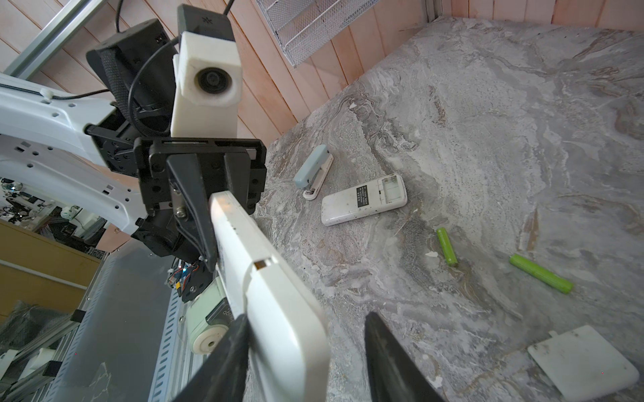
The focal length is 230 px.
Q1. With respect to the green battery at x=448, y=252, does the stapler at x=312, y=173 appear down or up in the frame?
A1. Up

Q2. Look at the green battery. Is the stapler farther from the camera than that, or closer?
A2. Farther

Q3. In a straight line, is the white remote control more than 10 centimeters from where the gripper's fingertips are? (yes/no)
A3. Yes

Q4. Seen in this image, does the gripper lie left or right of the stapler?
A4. Left

